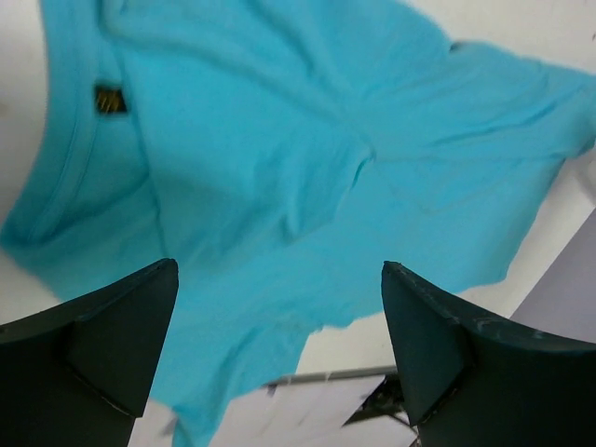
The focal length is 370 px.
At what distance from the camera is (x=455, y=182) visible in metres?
0.392

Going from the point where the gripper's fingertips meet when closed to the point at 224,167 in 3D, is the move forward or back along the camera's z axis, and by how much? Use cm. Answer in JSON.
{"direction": "forward", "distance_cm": 9.5}

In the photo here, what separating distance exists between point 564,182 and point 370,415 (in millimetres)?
476

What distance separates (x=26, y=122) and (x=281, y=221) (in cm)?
17.1

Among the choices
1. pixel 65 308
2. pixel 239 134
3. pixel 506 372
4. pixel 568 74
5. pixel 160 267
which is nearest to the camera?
pixel 506 372

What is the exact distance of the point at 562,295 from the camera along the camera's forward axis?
716mm

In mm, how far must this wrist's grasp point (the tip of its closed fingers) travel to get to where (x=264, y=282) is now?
176

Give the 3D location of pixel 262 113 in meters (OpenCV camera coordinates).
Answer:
(-0.019, -0.074, 0.238)

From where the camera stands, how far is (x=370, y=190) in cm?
33.0

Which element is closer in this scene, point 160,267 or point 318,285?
point 160,267

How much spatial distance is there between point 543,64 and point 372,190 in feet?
0.744

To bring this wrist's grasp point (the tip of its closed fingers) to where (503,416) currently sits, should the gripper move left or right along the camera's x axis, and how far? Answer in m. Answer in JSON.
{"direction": "right", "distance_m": 0.044}

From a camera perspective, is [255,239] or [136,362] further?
[255,239]

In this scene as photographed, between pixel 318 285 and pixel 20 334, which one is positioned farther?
pixel 318 285

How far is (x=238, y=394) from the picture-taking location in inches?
15.01

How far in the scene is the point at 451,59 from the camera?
0.972ft

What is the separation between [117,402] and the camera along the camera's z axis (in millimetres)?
101

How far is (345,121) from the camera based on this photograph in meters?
0.272

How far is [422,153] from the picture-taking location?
337 millimetres

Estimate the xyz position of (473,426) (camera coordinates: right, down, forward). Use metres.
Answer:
(0.038, 0.041, 0.075)

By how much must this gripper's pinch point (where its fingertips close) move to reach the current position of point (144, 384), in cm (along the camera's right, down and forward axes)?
(-4.3, 3.5, -3.0)

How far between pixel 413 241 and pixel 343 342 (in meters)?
0.149

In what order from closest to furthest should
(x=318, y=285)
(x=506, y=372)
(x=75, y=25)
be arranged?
(x=506, y=372)
(x=75, y=25)
(x=318, y=285)

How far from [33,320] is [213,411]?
0.307m

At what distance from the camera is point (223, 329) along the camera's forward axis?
12.81 inches

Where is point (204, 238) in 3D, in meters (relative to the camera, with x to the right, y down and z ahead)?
(-0.063, 0.009, 0.266)

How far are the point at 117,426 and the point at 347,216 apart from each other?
26.1cm
